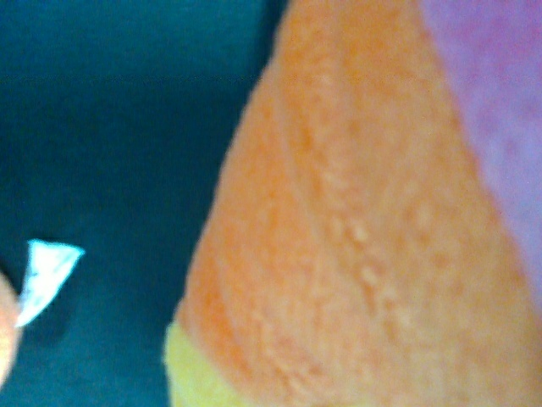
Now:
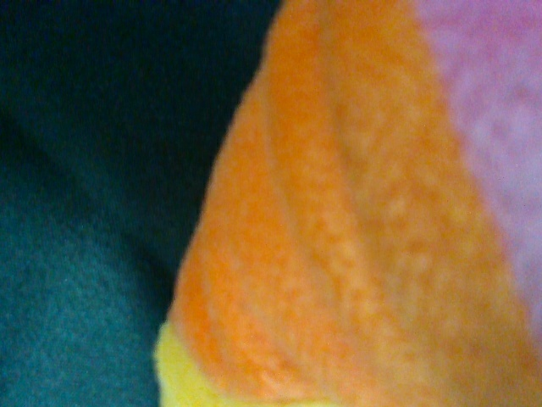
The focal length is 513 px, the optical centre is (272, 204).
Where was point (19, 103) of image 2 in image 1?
out of view
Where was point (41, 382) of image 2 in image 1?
out of view
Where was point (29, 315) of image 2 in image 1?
out of view
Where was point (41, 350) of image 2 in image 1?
out of view
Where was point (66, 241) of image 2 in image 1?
out of view
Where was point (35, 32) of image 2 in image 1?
out of view
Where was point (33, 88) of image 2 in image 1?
out of view
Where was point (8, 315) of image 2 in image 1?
out of view
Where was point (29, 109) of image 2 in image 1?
out of view
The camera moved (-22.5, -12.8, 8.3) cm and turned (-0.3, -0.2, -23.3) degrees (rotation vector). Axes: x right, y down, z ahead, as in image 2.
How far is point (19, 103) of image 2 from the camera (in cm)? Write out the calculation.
In image 1: out of view, so can't triangulate
Depth ~ 10.9 cm
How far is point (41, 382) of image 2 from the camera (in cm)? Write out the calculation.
In image 1: out of view, so can't triangulate
Depth ~ 10.9 cm
